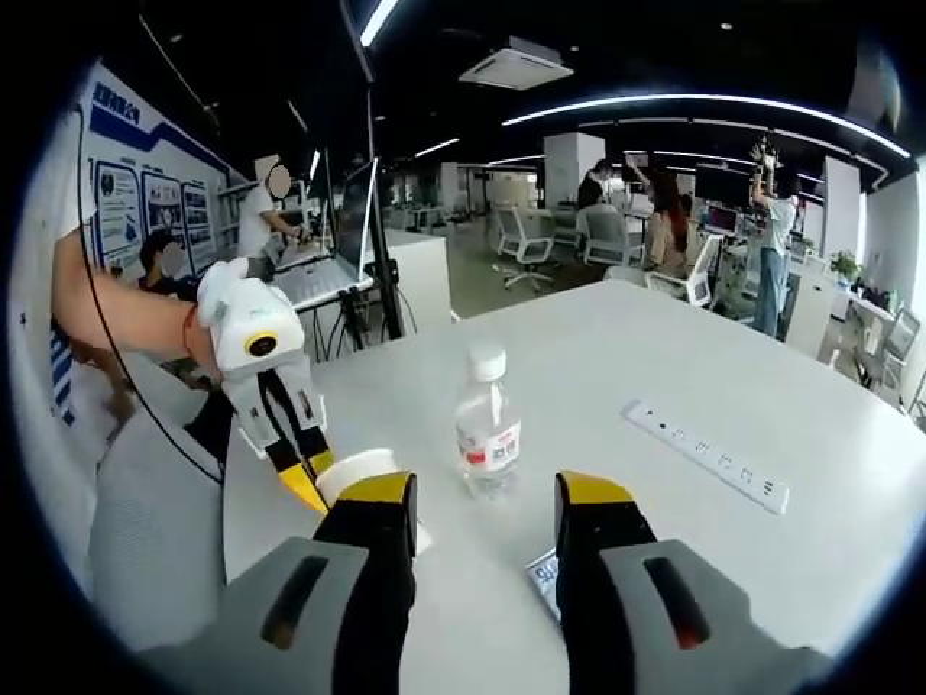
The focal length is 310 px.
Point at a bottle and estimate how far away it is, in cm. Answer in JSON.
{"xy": [486, 419], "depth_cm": 24.9}
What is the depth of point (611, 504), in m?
0.079
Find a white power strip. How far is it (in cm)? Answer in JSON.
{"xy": [709, 456], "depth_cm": 30.4}
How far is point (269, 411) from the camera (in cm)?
18.9
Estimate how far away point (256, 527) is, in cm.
23.5
